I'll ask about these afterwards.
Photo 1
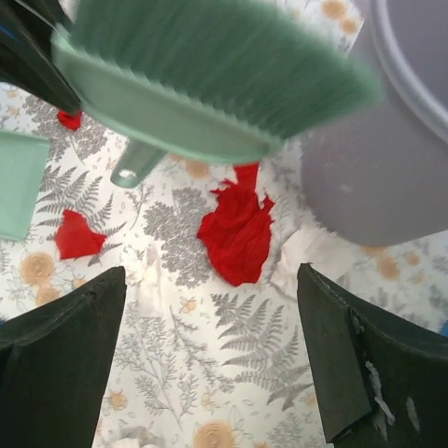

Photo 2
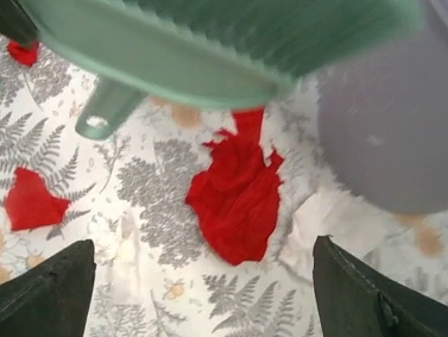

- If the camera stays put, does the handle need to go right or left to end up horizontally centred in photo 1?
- Right.
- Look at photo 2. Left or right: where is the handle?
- Left.
